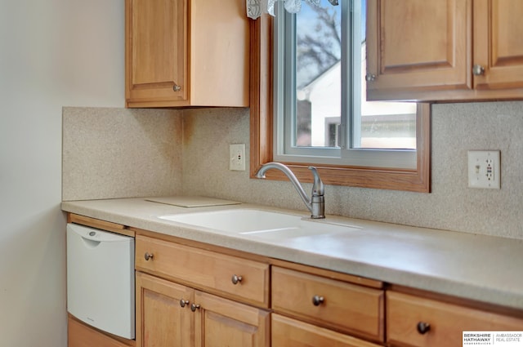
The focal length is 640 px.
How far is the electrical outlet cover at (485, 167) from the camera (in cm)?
196.5
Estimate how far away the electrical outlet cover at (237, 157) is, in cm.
292.8
